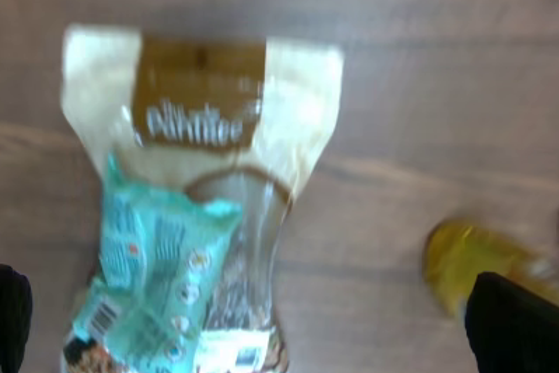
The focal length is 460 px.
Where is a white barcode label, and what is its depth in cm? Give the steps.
Location: (107, 313)
Edges: (91, 335), (113, 303)
Span in the image = √((113 - 91)² + (335 - 303)²) = 39 px
Actual span ≈ 2.2 cm
Depth = focal length · actual span / span in the image = 460 · 2.2 / 39 = 25.9 cm
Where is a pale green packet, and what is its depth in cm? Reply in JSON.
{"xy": [166, 236], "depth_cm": 22.6}
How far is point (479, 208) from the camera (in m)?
0.30
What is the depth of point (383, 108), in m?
0.29
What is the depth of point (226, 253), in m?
0.23
